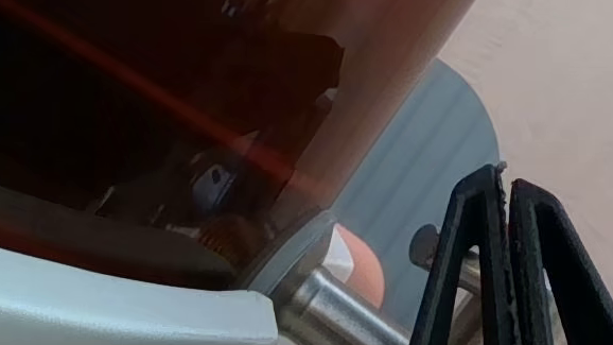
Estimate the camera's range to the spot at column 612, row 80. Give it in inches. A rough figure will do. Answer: 33 in
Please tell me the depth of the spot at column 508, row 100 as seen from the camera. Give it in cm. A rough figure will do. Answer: 86 cm
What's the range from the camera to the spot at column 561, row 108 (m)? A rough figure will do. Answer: 0.85 m
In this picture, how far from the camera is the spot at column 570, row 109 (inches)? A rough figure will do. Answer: 33 in
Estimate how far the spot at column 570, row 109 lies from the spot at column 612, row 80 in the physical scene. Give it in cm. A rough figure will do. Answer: 7 cm
